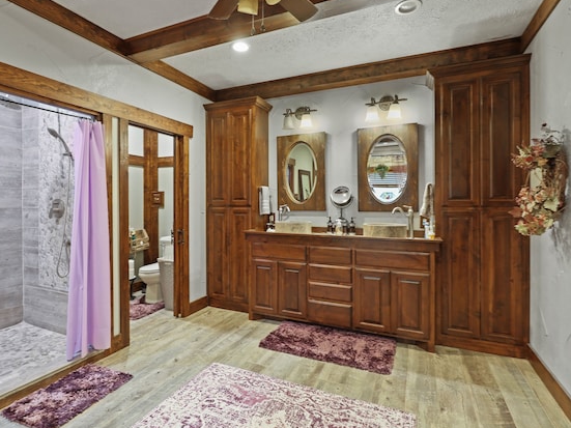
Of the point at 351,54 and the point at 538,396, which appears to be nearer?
the point at 538,396

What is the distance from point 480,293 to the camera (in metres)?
2.94

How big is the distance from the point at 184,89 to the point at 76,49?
131 cm

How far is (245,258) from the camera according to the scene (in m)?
3.88

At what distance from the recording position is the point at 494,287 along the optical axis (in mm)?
2891

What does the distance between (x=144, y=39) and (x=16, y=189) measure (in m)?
2.23

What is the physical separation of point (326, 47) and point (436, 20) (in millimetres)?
918

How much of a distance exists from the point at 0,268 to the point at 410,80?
484 cm

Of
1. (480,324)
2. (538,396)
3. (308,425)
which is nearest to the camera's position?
(308,425)

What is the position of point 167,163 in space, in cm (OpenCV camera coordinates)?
(-184, -79, 489)

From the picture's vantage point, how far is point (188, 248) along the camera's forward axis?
3765 mm

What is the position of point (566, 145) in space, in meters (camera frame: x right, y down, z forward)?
(1.81, -0.44, 2.12)

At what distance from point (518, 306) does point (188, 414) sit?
279 cm

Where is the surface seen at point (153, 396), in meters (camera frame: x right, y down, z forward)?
(-0.91, 1.26, 2.18)

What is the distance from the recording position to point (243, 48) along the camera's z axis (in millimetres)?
2974

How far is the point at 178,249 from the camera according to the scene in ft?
12.2

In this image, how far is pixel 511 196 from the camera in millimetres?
2817

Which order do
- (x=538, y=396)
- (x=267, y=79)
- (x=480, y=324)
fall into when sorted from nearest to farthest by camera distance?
(x=538, y=396) → (x=480, y=324) → (x=267, y=79)

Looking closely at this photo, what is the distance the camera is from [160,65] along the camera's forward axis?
3263 millimetres

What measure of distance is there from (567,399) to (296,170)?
10.1 ft

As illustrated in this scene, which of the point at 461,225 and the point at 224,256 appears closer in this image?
the point at 461,225

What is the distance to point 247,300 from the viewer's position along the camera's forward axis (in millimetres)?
3875

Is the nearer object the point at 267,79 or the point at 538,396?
the point at 538,396
